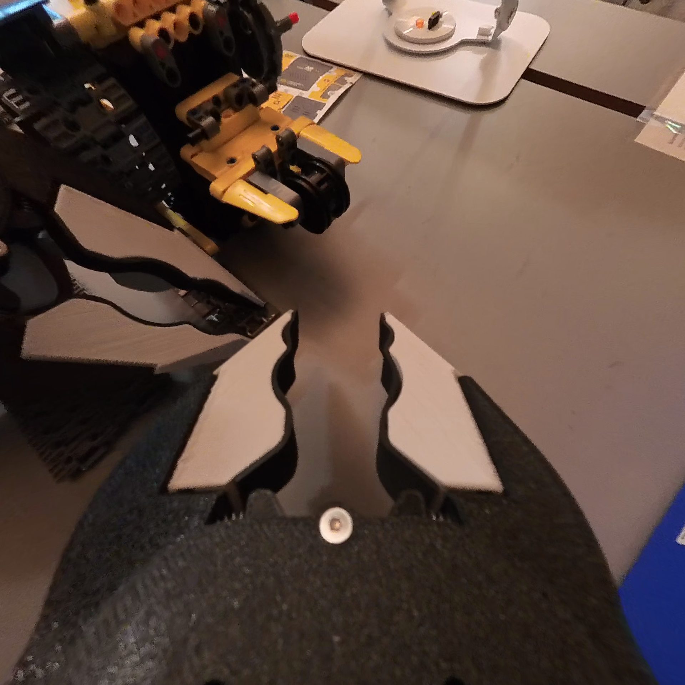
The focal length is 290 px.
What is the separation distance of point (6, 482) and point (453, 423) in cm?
24.2

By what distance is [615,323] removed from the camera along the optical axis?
182 millimetres

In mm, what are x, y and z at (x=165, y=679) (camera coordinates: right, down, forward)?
(-23, 43, 37)

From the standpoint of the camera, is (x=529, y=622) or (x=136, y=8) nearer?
(x=529, y=622)

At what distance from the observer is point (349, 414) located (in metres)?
0.169

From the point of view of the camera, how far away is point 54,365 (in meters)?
0.102

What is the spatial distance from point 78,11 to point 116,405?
0.175m

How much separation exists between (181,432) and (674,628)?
0.182m

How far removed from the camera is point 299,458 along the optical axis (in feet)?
0.527

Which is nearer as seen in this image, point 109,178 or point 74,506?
point 109,178

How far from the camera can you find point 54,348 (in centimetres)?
10.3

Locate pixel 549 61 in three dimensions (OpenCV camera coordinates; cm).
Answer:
(20.3, -27.7, 28.3)

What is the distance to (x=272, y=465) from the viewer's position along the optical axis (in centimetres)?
6.8

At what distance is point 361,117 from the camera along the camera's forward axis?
0.266 m

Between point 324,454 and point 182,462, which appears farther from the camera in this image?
point 324,454

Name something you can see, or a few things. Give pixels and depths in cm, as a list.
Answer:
- black wheel [319,196]: 13.7 cm
- light grey mat [482,77]: 27.3 cm
- sticker sheet [315,85]: 28.5 cm
- white stand [422,33]: 28.9 cm
- white paper [667,122]: 24.4 cm

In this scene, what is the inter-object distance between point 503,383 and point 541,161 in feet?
0.645

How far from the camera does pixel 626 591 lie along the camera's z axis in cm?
12.8
